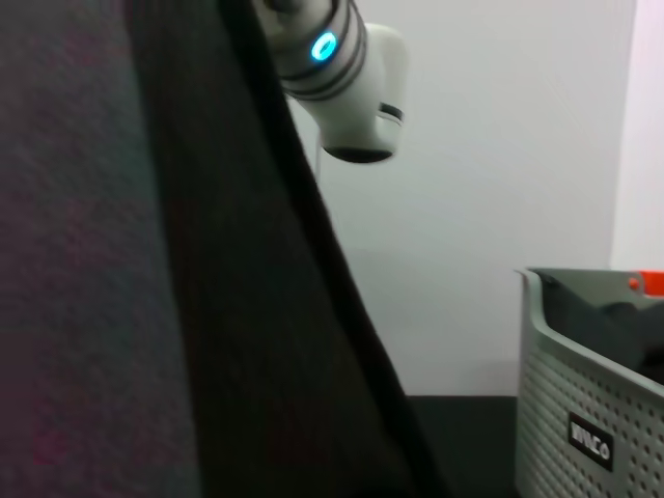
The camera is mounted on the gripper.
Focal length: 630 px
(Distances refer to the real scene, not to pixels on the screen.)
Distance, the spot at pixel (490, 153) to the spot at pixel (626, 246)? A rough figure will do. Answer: 20 cm
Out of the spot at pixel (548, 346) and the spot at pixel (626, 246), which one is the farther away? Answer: The spot at pixel (626, 246)
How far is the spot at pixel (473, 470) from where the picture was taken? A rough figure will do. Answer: 57 cm
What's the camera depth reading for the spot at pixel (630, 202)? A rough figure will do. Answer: 78 cm
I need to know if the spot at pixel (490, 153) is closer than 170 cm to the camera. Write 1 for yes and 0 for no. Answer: 1
